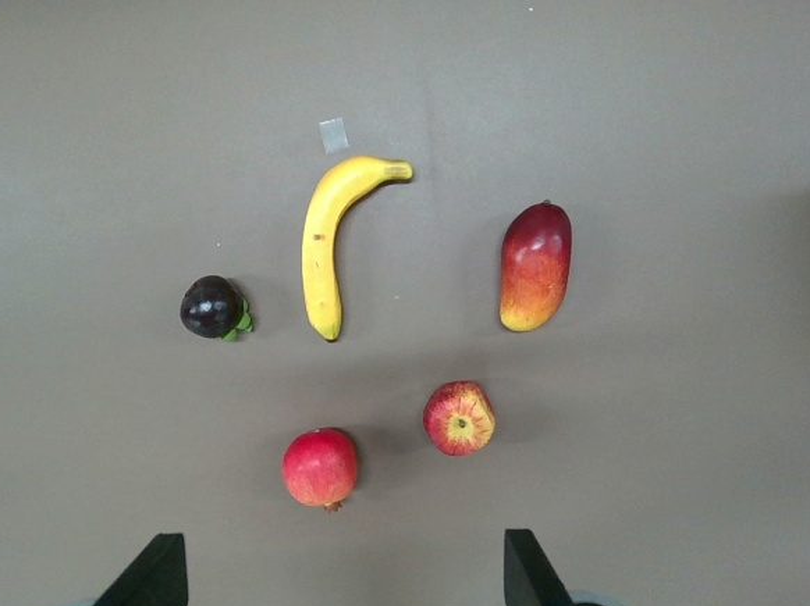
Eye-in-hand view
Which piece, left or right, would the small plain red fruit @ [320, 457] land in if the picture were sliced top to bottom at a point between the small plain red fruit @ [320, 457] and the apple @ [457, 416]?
left

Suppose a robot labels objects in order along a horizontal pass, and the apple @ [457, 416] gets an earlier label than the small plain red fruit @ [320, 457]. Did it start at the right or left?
right

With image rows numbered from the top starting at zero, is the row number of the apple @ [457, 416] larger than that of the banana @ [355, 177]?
yes

